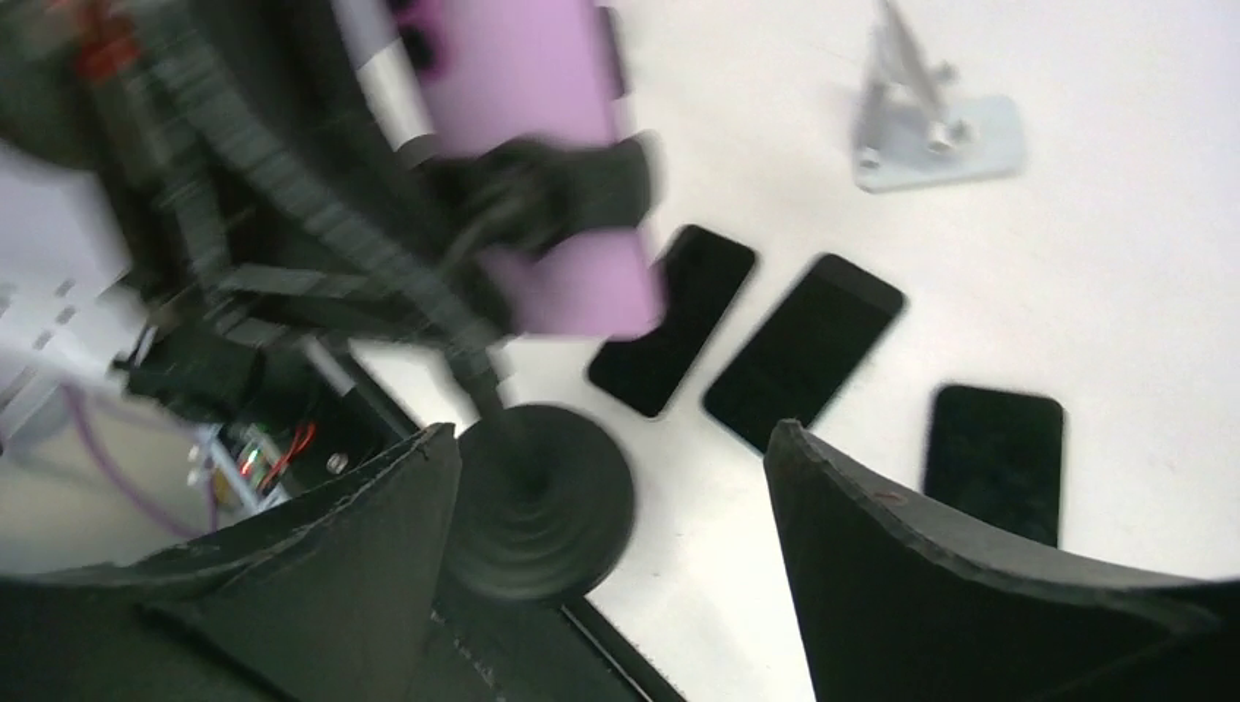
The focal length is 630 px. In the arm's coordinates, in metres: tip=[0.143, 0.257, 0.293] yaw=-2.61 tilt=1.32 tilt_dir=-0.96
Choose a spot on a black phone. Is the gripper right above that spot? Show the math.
Black phone: at (996, 430)
Going straight down, the gripper lands at: (748, 563)
Gap right in the image: about 0.154 m
Gap up in the image: about 0.070 m
Image right, in the arm's axes = (cos(yaw), sin(yaw)) = (cos(-2.61), sin(-2.61)) = (-0.862, -0.507)
Image up, in the arm's axes = (-sin(yaw), cos(yaw)) = (0.507, -0.862)
Move = gap right * image right + gap up * image up = 0.154 * (-0.862, -0.507) + 0.070 * (0.507, -0.862) = (-0.097, -0.138) m
New position = tip + move = (0.143, 0.257) + (-0.097, -0.138) = (0.046, 0.119) m
Distance to move = sqrt((-0.097)^2 + (-0.138)^2) = 0.169 m
Lined up (within 0.02 m)? 0.169 >= 0.02, so no
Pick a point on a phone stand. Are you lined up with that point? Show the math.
Phone stand: at (927, 139)
Going straight down, the gripper lands at: (748, 563)
Gap right in the image: about 0.154 m
Gap up in the image: about 0.284 m
Image right, in the arm's axes = (cos(yaw), sin(yaw)) = (cos(-2.61), sin(-2.61)) = (-0.862, -0.507)
Image up, in the arm's axes = (-sin(yaw), cos(yaw)) = (0.507, -0.862)
Move = gap right * image right + gap up * image up = 0.154 * (-0.862, -0.507) + 0.284 * (0.507, -0.862) = (0.011, -0.323) m
New position = tip + move = (0.143, 0.257) + (0.011, -0.323) = (0.154, -0.066) m
Distance to move = sqrt(0.011^2 + (-0.323)^2) = 0.323 m
Lined up (within 0.02 m)? 0.323 >= 0.02, so no
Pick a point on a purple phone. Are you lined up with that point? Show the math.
Purple phone: at (513, 57)
Going straight down, the gripper lands at: (748, 563)
Gap right in the image: about -0.030 m
Gap up in the image: about 0.121 m
Image right, in the arm's axes = (cos(yaw), sin(yaw)) = (cos(-2.61), sin(-2.61)) = (-0.862, -0.507)
Image up, in the arm's axes = (-sin(yaw), cos(yaw)) = (0.507, -0.862)
Move = gap right * image right + gap up * image up = -0.030 * (-0.862, -0.507) + 0.121 * (0.507, -0.862) = (0.087, -0.089) m
New position = tip + move = (0.143, 0.257) + (0.087, -0.089) = (0.230, 0.168) m
Distance to move = sqrt(0.087^2 + (-0.089)^2) = 0.124 m
Lined up (within 0.02 m)? 0.124 >= 0.02, so no
